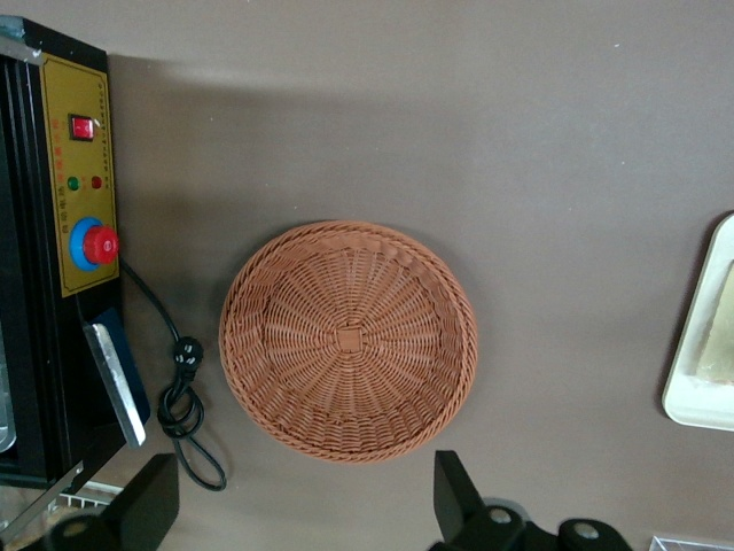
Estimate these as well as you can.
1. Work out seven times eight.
Fifty-six
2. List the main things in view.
Woven basket, black machine, coiled power cable, white tray, gripper parts
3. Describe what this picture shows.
A round woven basket sits on a plain grey surface between a black machine with a yellow control panel and a white tray, with dark gripper parts along the bottom edge.
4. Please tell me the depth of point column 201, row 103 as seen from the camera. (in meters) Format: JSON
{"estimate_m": 0.502}
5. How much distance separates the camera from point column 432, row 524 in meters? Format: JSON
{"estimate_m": 0.612}
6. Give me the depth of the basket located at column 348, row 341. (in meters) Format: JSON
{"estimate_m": 0.541}
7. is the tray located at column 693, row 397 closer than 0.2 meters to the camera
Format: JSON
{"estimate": false}
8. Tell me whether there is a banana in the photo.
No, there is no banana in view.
